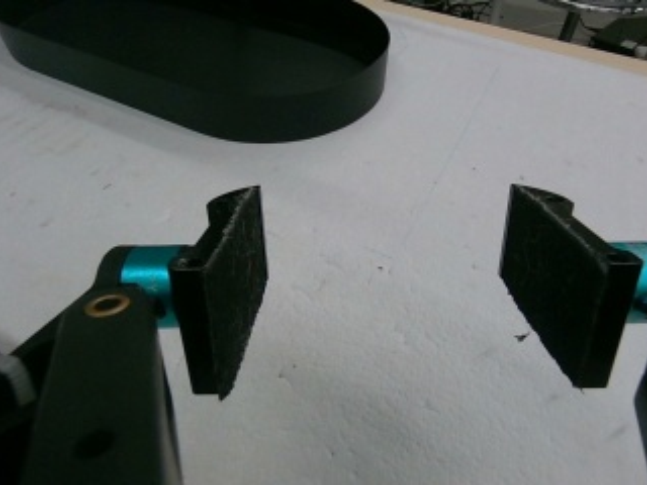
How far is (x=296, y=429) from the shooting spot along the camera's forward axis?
14.7 cm

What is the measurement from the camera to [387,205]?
21.7 cm

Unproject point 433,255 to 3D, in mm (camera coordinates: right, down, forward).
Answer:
(50, 6, 196)

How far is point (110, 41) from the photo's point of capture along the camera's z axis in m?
0.336

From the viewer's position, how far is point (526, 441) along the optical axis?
0.142 metres

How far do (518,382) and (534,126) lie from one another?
17.4 cm

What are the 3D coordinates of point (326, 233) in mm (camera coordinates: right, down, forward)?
(2, -4, 205)

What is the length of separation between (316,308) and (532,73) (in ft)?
0.816

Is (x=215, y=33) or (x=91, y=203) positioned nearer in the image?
(x=91, y=203)

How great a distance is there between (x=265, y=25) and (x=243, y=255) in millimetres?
312

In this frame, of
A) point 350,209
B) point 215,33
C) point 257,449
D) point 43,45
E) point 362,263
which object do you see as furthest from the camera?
point 215,33

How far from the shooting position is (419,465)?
0.138 meters

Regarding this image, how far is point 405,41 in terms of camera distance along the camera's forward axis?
34.0 cm

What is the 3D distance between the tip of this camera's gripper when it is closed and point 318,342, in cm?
6.7

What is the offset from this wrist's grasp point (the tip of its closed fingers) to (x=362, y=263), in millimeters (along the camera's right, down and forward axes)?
(2, 3, 81)

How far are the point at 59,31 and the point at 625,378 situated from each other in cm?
42.3

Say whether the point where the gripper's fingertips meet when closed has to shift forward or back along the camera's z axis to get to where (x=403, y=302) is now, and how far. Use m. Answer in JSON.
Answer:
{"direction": "forward", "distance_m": 0.067}

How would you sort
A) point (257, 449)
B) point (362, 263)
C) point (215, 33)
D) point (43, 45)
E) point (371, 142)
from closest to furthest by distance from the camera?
point (257, 449)
point (362, 263)
point (371, 142)
point (43, 45)
point (215, 33)

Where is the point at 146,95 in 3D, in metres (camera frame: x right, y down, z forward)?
(-0.102, -0.085, 0.260)

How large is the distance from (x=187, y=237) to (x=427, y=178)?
0.124 m

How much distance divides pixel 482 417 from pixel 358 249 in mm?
86

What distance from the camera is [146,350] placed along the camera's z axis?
2.48 inches

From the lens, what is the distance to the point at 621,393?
15.1 cm

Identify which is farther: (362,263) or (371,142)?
(371,142)

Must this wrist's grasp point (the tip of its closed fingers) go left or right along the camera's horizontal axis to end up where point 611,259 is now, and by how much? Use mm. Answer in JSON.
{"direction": "right", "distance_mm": 34}

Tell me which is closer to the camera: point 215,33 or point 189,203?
point 189,203

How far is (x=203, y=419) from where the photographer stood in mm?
150
